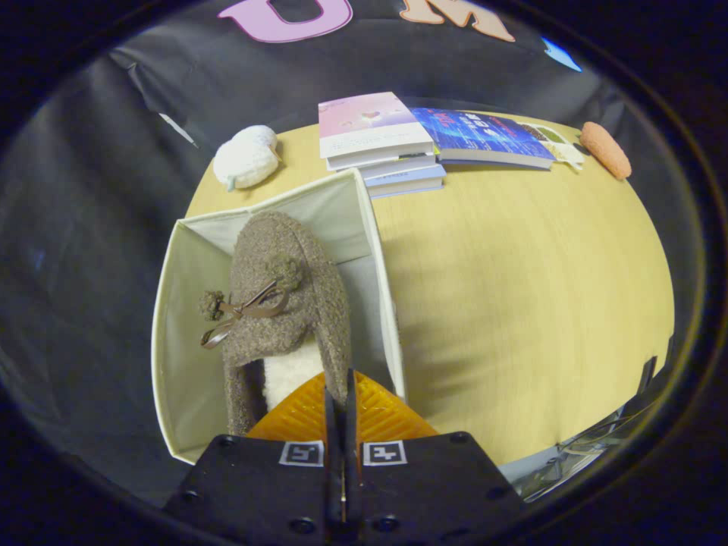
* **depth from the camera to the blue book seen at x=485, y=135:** 34 centimeters.
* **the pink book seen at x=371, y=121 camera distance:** 34 centimeters.
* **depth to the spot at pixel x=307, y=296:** 14 centimeters.
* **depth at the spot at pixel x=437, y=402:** 26 centimeters.
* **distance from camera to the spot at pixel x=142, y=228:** 43 centimeters.
